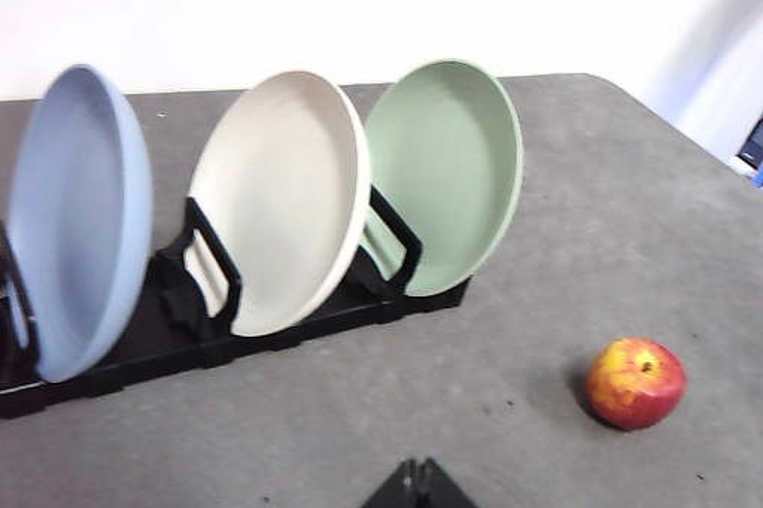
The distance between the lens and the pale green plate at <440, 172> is 0.597 m.
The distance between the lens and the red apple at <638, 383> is 0.526 m.
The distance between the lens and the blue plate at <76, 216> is 0.468 m.
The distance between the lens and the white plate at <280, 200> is 0.539 m.
